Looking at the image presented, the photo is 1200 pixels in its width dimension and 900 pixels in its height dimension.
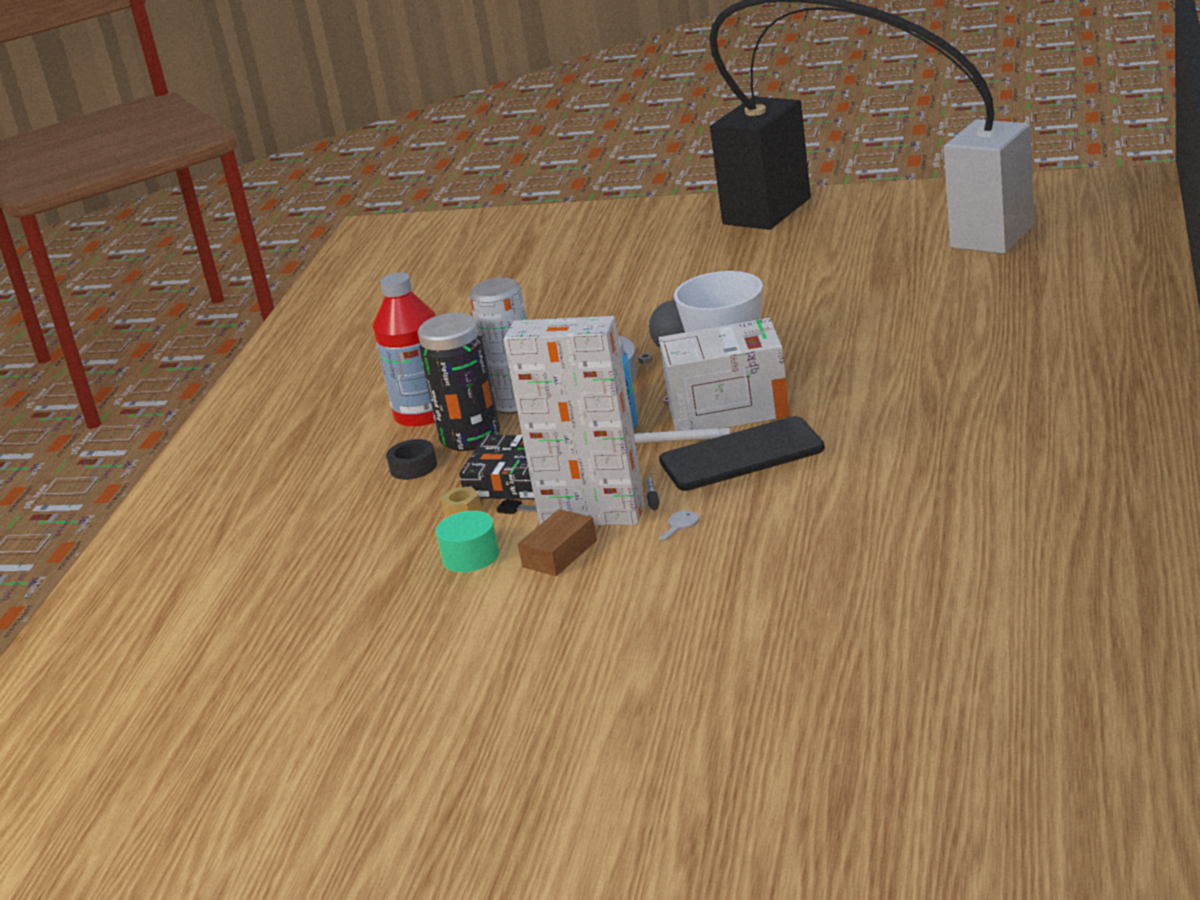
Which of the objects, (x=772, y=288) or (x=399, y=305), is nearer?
(x=399, y=305)

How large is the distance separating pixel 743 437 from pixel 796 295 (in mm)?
332

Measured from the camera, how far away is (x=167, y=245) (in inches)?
170.88

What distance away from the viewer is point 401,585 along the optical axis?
5.547 ft

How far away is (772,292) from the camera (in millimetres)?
2112

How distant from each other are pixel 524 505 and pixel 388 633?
21.5 centimetres

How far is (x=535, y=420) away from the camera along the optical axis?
5.533 feet

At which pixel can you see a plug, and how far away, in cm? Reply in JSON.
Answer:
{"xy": [652, 495], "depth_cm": 174.1}

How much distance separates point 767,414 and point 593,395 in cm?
25.6

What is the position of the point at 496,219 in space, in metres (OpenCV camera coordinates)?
(-0.133, -0.297, 2.431)

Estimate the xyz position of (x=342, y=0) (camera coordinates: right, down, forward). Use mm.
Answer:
(-646, -1128, 4735)

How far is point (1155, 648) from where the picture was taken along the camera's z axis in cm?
144.7

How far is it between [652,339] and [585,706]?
607 mm

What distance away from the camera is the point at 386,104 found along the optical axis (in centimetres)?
489.5

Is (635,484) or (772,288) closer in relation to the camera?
(635,484)

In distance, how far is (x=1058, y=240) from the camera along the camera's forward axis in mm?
2118

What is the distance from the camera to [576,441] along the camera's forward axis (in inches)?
66.48

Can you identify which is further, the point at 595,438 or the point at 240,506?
the point at 240,506
